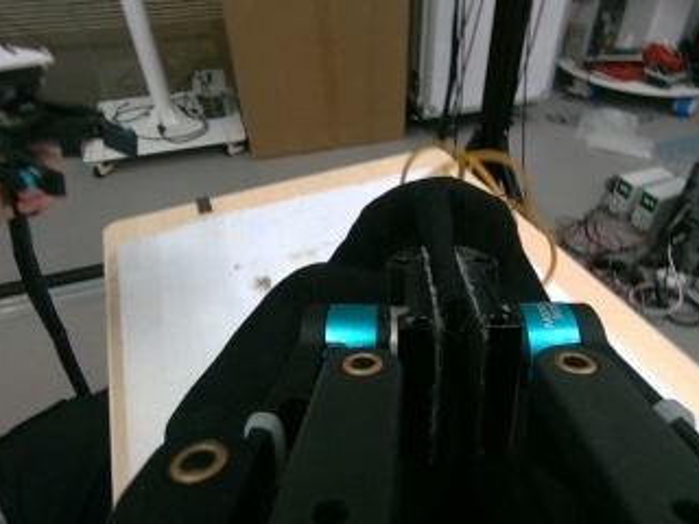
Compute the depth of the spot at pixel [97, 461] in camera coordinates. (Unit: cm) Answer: 52.1
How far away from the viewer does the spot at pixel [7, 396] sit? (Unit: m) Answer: 1.294
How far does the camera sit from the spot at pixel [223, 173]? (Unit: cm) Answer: 213.8
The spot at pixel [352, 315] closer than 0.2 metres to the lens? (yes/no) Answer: Yes.
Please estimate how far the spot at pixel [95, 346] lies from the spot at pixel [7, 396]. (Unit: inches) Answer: 8.7
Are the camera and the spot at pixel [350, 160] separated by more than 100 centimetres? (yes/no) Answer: Yes.
